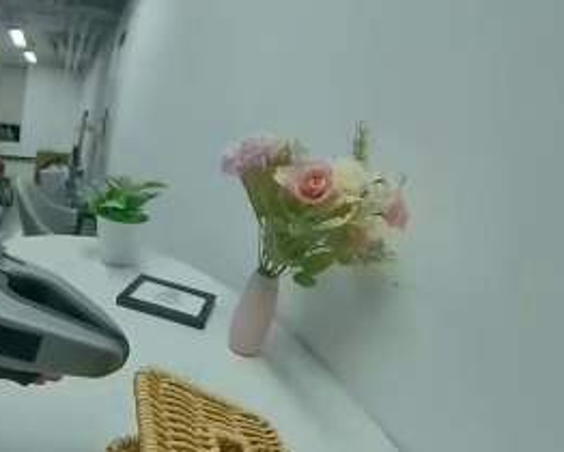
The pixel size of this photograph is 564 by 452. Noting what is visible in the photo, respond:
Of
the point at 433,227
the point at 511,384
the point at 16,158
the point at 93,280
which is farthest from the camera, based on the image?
the point at 16,158

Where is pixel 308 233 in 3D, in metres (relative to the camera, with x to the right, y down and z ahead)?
(0.030, 0.008, 0.374)

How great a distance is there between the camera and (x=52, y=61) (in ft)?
13.47

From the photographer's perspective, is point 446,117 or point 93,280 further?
point 93,280

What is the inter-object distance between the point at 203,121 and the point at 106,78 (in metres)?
3.40

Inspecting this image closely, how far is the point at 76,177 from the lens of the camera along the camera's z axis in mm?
4150

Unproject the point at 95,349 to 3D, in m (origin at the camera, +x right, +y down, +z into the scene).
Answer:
(-0.105, 0.065, 0.154)

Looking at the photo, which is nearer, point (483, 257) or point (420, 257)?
point (483, 257)

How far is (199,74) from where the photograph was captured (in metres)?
1.14

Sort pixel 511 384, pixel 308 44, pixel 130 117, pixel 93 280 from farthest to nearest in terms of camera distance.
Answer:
pixel 130 117 → pixel 308 44 → pixel 93 280 → pixel 511 384

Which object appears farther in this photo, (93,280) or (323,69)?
(323,69)

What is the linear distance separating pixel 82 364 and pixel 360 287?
0.42 metres

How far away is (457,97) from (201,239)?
724 millimetres

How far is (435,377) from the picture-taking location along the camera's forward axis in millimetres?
373

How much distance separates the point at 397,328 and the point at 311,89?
18.55 inches

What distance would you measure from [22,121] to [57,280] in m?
5.53

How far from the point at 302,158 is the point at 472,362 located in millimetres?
312

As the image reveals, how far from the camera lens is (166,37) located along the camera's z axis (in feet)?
5.24

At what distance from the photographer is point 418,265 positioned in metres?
0.43

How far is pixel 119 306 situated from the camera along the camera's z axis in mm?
487

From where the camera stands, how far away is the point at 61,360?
0.14 m

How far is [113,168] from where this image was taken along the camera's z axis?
2317 millimetres

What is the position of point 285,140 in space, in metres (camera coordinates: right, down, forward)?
(0.005, -0.102, 0.408)
